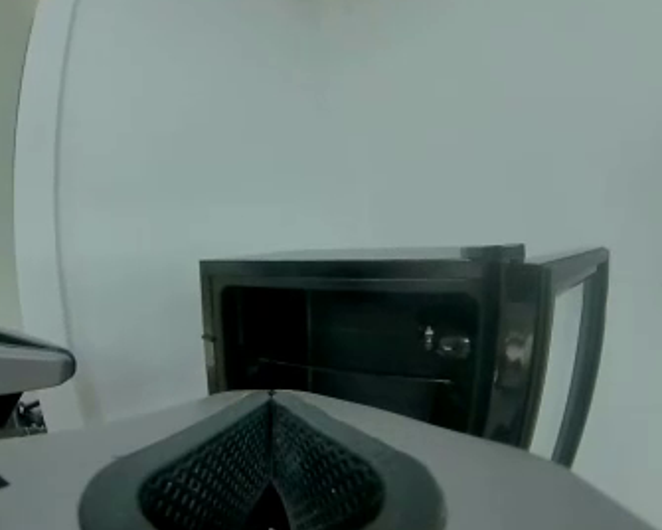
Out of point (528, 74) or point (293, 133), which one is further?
point (293, 133)

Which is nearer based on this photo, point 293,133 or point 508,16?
point 508,16

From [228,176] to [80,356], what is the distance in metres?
0.623

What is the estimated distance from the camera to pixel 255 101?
2.835 ft

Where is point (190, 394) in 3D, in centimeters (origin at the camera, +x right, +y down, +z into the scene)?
(-37.4, 36.5, 72.9)

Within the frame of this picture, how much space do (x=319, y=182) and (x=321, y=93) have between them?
0.365 m

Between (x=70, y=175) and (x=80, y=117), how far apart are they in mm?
150

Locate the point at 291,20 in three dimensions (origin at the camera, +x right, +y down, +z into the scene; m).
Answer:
(-0.117, -0.956, 0.960)

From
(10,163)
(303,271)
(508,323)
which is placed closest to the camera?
(508,323)

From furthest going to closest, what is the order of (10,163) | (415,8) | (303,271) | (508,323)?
(415,8) > (10,163) > (303,271) > (508,323)

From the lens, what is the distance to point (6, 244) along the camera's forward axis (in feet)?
1.729

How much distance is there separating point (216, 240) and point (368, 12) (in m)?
0.977

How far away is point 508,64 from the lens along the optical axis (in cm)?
68.6

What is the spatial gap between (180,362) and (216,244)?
34.2 cm

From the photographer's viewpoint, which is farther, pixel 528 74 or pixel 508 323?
pixel 528 74

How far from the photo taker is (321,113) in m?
1.065

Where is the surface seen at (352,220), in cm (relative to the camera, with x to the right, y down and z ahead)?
(7.9, -15.7, 106.4)

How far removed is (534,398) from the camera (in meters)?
0.249

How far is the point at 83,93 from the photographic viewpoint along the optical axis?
0.508m

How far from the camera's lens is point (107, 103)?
55.4cm

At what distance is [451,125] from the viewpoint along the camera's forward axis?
32.45 inches

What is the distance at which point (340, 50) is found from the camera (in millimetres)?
985

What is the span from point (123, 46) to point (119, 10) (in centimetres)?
12.9
